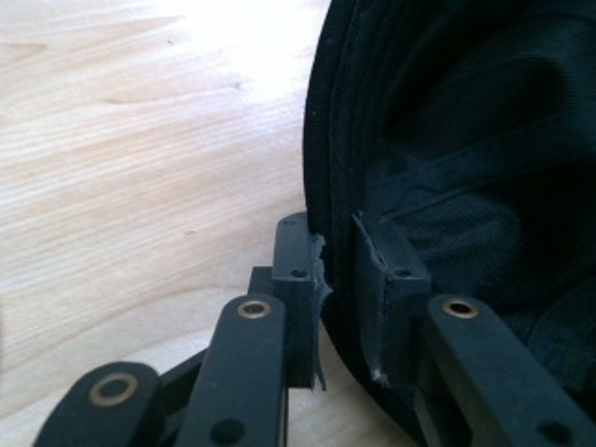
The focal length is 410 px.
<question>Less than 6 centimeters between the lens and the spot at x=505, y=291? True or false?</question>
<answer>False.</answer>
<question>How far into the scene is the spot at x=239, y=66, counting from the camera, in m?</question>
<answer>0.198 meters.</answer>
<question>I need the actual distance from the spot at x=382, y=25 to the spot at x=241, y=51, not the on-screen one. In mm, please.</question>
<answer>127 millimeters.</answer>
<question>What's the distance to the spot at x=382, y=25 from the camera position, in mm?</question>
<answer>95 millimeters.</answer>
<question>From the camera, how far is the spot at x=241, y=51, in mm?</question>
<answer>205 millimeters.</answer>
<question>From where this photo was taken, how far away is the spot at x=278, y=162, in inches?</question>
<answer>6.5 inches.</answer>
